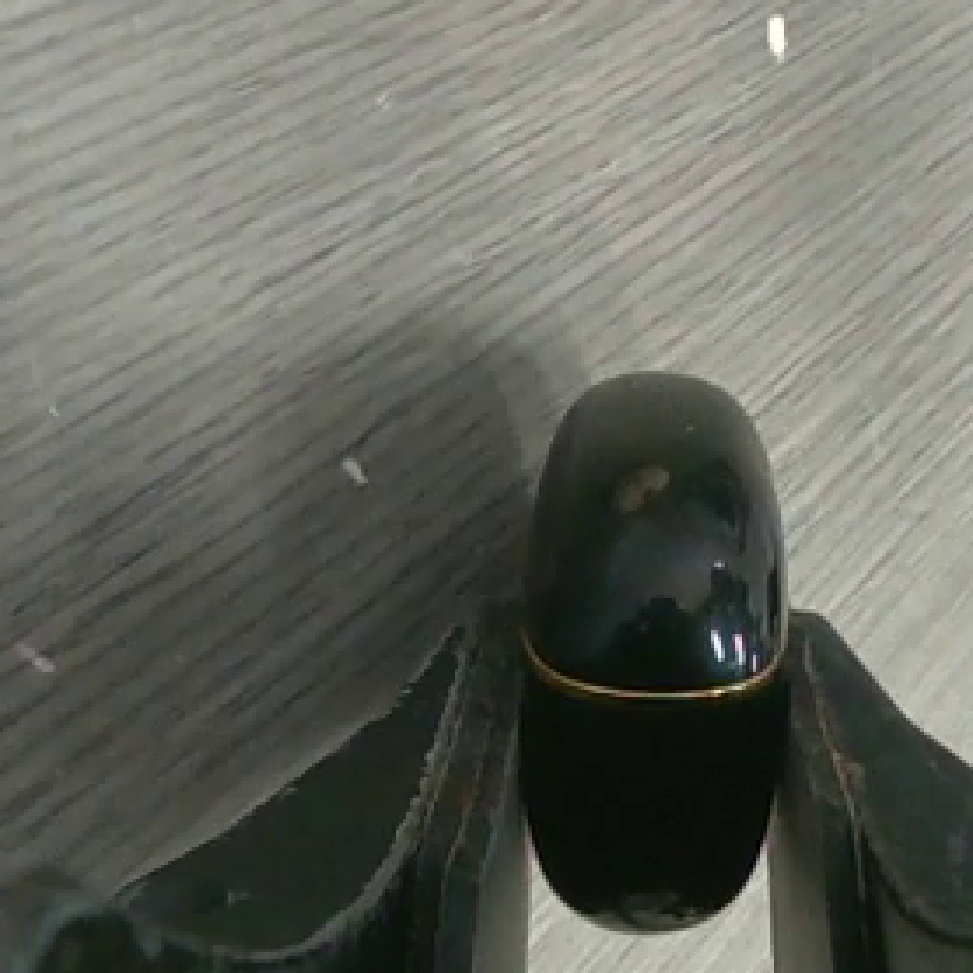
Prompt: Actual length of the earbud @ column 656, row 540, please.
[A] 161 mm [B] 52 mm [C] 91 mm
Response: [B]

